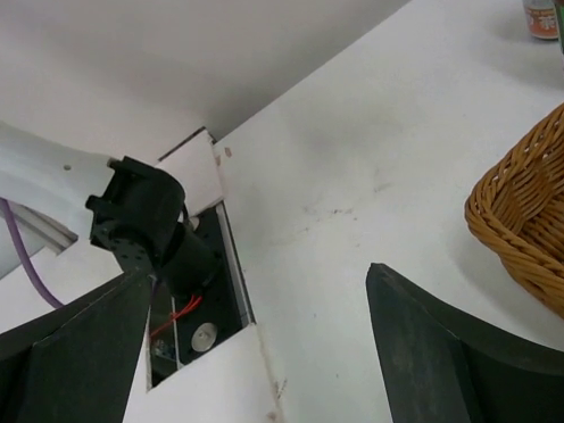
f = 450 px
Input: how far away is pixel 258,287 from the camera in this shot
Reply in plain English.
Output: Depth: 43.3 cm.
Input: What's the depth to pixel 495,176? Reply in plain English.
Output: Somewhere near 29.0 cm.
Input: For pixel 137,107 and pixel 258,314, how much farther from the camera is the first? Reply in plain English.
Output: Something like 25.8 cm.
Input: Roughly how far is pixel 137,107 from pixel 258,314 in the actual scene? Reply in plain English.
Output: 41.0 cm or so.
